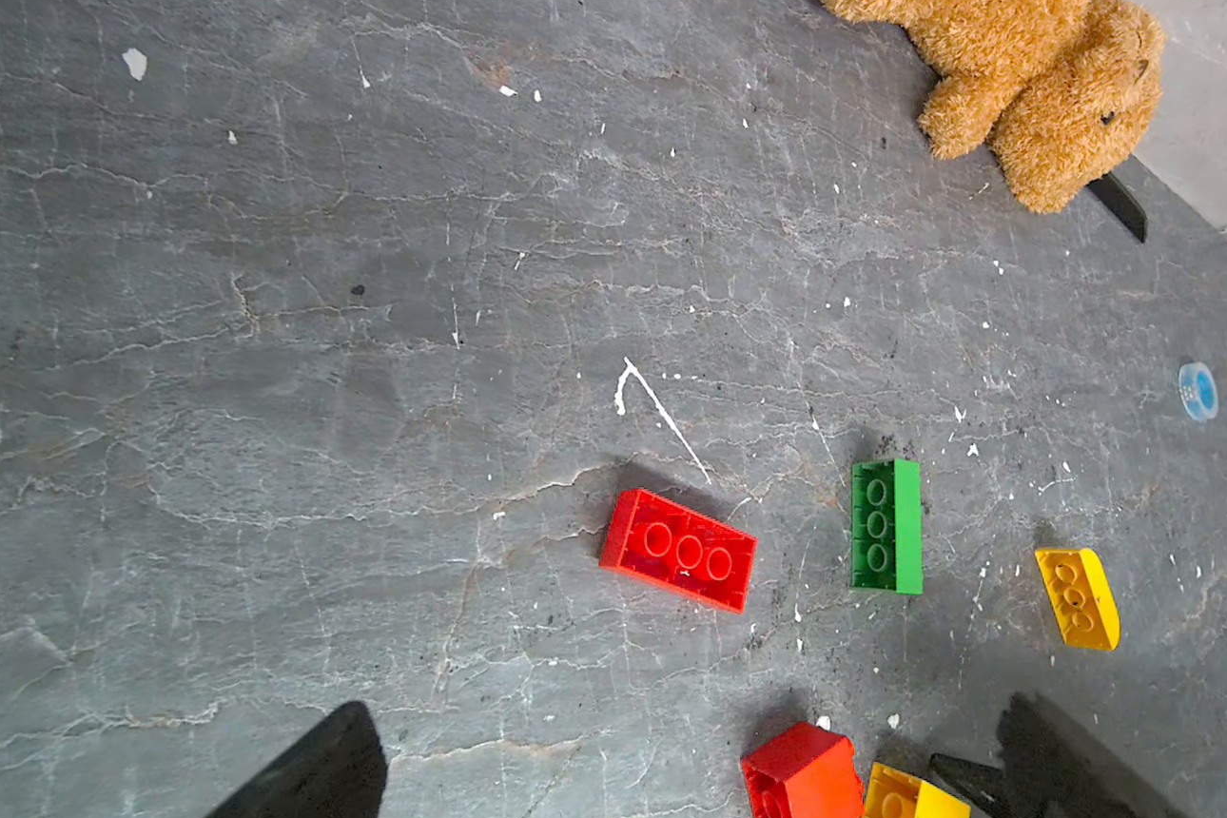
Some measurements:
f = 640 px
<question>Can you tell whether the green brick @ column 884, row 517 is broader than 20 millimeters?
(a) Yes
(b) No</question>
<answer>a</answer>
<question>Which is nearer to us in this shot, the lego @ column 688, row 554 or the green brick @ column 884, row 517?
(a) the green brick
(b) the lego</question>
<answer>b</answer>
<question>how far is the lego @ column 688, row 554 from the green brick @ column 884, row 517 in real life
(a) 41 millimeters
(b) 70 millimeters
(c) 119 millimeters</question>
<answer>c</answer>
